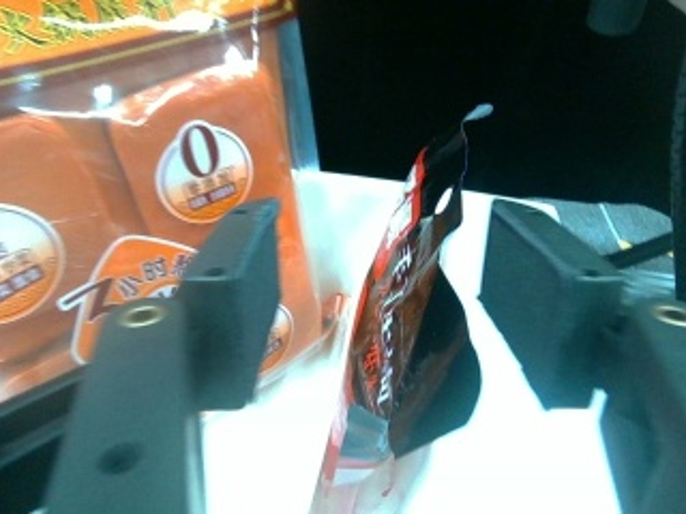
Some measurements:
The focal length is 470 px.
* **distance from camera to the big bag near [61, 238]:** 6in
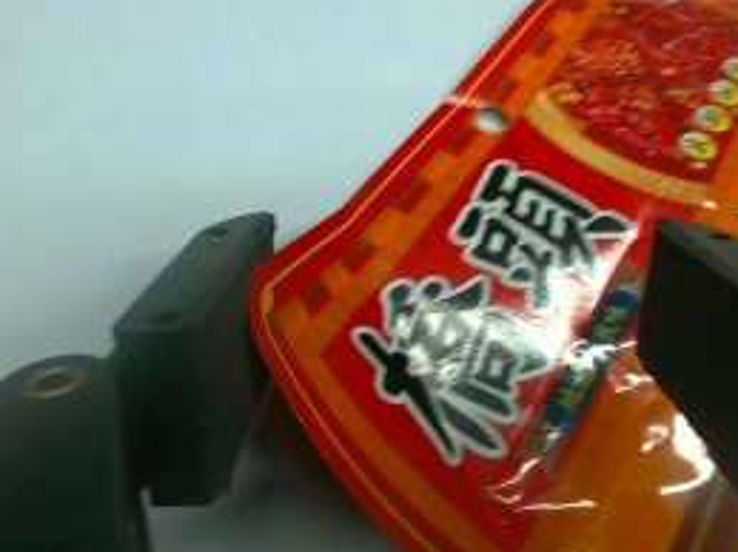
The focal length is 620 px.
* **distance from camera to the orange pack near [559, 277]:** 5in
